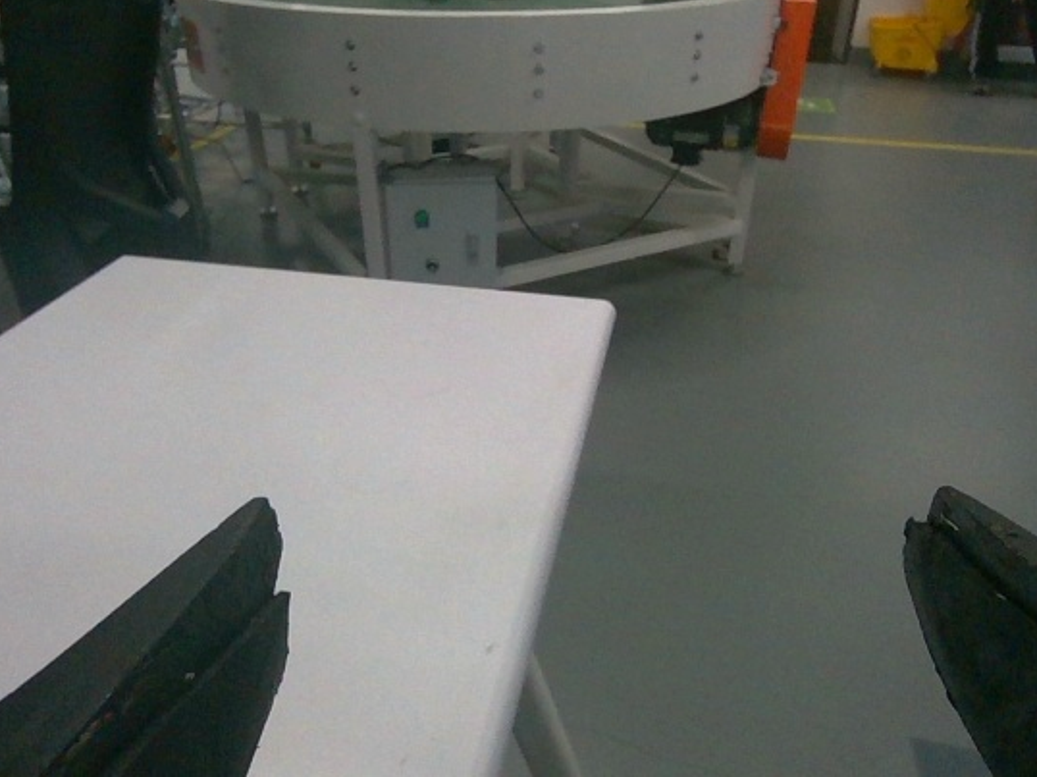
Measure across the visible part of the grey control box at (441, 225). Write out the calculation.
Physical span ≈ 24.8 cm
Edge pixels: (388, 225), (496, 225)
Span in pixels = 496 - 388 = 108 px
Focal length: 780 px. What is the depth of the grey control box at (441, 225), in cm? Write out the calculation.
Distance from the camera = focal length * physical span / span in pixels = 780 * 24.8 / 108 = 179.1 cm
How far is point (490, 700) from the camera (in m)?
0.355
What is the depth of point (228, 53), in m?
1.704
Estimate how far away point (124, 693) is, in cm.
6.9
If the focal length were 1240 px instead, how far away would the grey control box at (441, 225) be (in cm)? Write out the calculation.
Distance from the camera = focal length * physical span / span in pixels = 1240 * 24.8 / 108 = 284.7 cm
